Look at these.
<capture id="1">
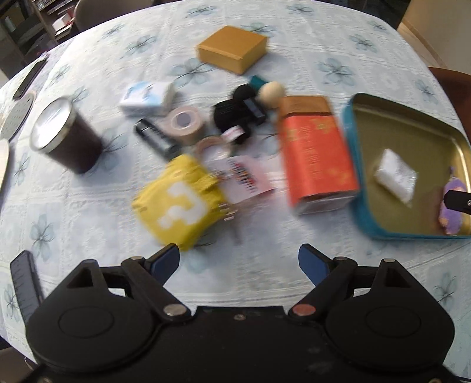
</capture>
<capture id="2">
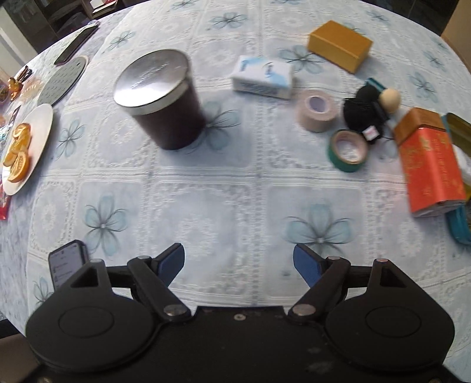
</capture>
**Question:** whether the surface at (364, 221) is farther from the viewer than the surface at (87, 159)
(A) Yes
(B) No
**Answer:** B

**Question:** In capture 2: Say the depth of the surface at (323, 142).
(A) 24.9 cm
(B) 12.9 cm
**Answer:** A

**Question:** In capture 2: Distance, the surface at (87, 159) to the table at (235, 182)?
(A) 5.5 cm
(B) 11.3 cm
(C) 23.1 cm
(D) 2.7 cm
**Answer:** C

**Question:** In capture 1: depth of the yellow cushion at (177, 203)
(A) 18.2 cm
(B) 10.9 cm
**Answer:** A

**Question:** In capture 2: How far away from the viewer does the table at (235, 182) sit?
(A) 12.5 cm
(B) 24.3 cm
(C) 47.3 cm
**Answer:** B

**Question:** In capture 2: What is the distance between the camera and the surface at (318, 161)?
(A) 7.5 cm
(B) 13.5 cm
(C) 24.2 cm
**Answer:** C

